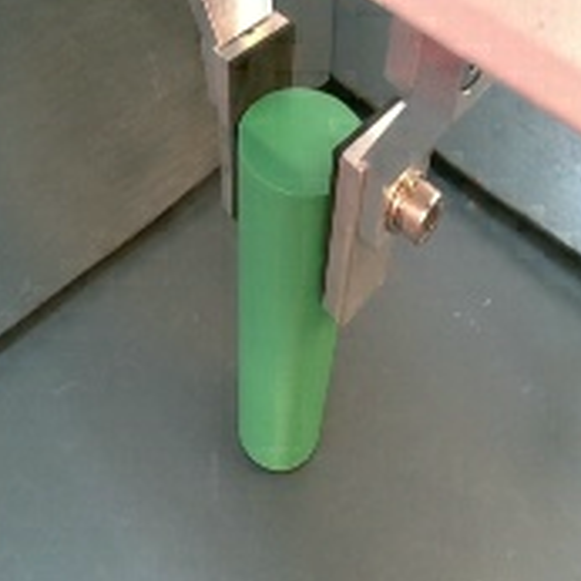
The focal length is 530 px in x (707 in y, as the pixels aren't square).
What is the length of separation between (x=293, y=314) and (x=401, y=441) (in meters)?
0.083

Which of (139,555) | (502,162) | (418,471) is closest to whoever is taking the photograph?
(139,555)

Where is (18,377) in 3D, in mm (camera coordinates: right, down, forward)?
(-111, 27, 208)

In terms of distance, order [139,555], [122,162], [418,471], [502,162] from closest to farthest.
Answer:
1. [139,555]
2. [418,471]
3. [122,162]
4. [502,162]

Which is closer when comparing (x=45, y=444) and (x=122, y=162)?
(x=45, y=444)

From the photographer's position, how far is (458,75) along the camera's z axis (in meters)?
0.096

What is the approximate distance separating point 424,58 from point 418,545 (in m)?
0.136

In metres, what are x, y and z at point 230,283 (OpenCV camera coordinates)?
(-0.028, -0.002, 0.243)

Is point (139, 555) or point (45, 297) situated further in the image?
point (45, 297)

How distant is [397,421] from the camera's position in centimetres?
21.2

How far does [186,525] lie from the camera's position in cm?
18.3

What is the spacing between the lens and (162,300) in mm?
235

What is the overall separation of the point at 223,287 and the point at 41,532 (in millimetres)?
108

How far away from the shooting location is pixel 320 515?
0.189 metres

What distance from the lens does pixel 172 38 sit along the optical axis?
0.256m

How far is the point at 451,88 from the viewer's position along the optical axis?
0.097 m

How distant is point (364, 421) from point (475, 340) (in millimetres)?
63

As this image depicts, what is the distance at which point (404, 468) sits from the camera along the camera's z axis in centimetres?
20.2

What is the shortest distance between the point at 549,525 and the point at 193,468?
0.439 feet

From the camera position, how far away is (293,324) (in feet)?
0.496

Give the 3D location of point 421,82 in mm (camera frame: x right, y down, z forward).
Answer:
(24, -28, 99)

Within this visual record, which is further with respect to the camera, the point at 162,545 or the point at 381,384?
the point at 381,384

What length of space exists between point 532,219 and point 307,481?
0.154 metres
